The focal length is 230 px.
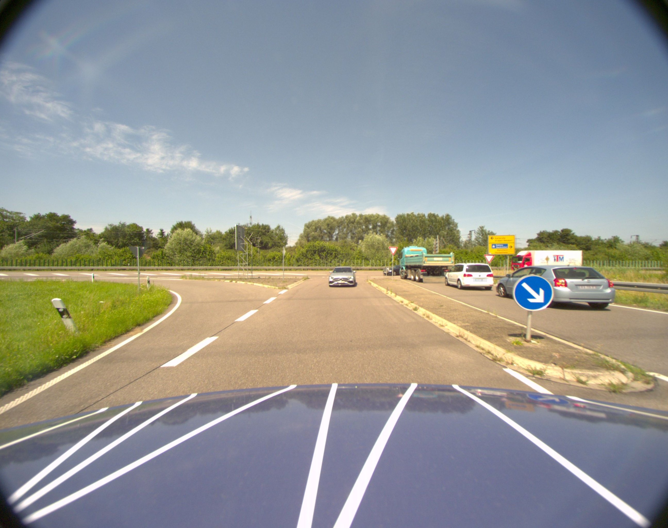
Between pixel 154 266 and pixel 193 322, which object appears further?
pixel 154 266

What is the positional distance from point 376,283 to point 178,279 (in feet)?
69.7

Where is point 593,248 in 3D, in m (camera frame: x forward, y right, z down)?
(78.09, 86.03, -5.86)

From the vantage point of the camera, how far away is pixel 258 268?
40.1 meters

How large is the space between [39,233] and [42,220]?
3858mm

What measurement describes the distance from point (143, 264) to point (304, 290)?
1618 inches

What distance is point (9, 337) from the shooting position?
6.38 m

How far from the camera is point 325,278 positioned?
88.5 ft

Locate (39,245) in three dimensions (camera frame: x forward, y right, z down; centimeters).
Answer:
(6761, -8514, -613)

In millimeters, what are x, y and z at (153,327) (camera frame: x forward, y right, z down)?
(6871, -5327, 1775)

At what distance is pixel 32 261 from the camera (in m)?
37.8

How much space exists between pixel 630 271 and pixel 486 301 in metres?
31.9

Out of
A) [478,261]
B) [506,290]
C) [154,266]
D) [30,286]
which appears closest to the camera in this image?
[506,290]

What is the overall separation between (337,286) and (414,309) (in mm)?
10821

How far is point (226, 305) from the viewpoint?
10018mm

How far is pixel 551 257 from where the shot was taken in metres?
35.5

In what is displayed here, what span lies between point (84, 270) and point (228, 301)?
44962 millimetres

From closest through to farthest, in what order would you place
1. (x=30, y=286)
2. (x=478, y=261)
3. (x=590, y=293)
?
(x=590, y=293) < (x=30, y=286) < (x=478, y=261)

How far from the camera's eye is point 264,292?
14156 mm

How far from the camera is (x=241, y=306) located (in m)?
9.83

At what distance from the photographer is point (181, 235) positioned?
40861 mm

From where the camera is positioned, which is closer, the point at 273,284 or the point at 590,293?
the point at 590,293

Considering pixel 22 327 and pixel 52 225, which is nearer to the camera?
pixel 22 327
